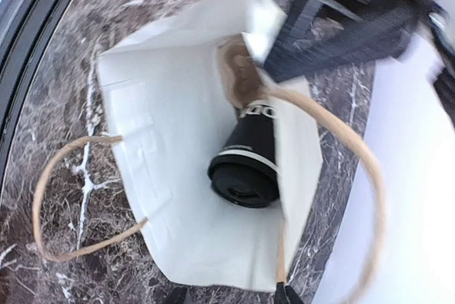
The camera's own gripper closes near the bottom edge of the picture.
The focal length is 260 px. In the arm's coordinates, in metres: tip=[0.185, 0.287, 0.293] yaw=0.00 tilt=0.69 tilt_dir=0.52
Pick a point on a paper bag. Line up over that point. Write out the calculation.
Paper bag: at (169, 109)
Going straight down, the gripper lands at: (133, 209)
Error right in the image ≈ 0.051 m
Error up in the image ≈ 0.086 m
Image right, in the arm's axes = (cos(yaw), sin(yaw)) = (cos(0.00), sin(0.00)) = (1.000, 0.000)
Image up, in the arm's axes = (-sin(yaw), cos(yaw)) = (0.000, 1.000)
Move = error right × image right + error up × image up = 0.051 × (1.000, 0.000) + 0.086 × (0.000, 1.000) = (0.051, 0.086) m
Target = tip + move = (0.185, 0.287) + (0.051, 0.086) = (0.236, 0.373) m
Distance to move = √(0.051² + 0.086²) = 0.100 m
Already lined up (within 0.02 m)? 0.100 ≥ 0.02, so no
